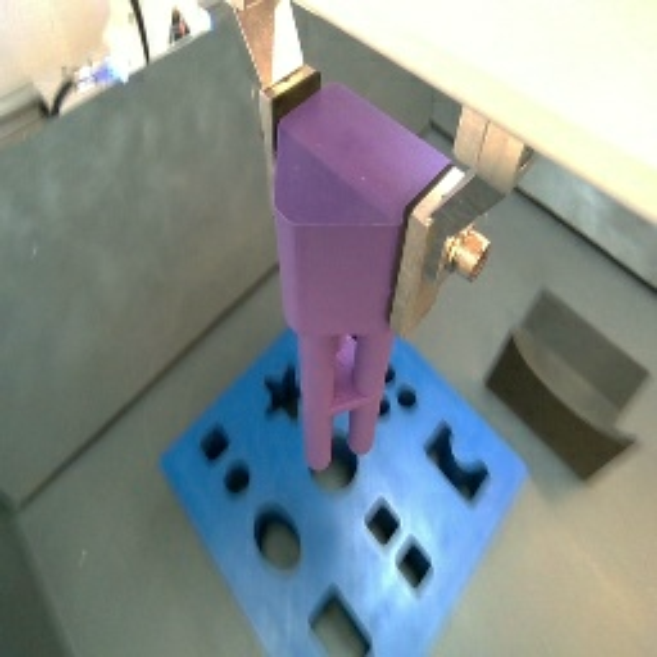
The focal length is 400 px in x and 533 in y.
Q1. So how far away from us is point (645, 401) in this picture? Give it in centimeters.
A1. 43.6 cm

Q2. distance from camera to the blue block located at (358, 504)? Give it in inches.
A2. 13.3 in

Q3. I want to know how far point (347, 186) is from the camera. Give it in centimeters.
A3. 13.4 cm

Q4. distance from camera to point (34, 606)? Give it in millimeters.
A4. 334 mm

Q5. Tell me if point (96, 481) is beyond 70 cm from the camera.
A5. no

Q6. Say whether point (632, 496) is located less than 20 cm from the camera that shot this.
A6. no

